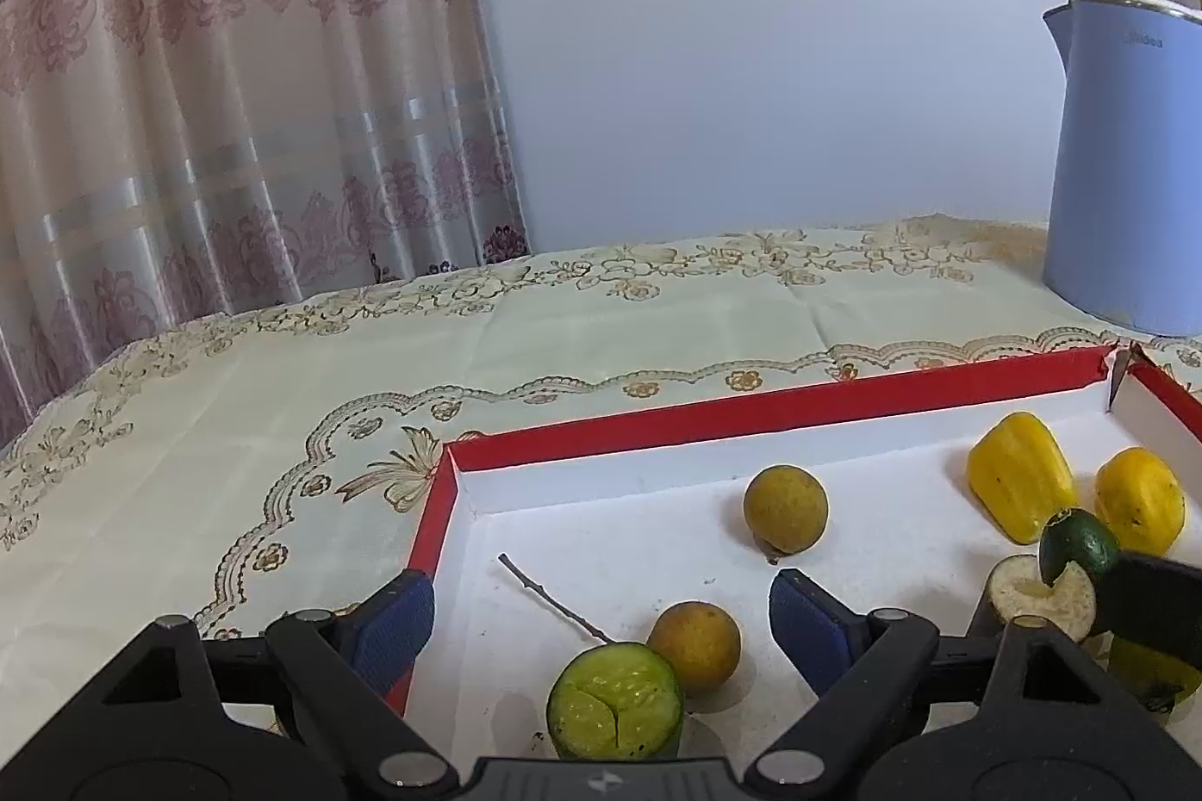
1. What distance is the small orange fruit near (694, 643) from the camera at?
roughly 16.0 centimeters
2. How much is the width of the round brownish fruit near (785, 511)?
roughly 2.9 centimeters
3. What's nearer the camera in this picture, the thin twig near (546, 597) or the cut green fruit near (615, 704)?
the cut green fruit
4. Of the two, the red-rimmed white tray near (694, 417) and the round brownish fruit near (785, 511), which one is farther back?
the red-rimmed white tray
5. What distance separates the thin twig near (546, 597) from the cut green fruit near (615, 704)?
roughly 7.4 centimeters
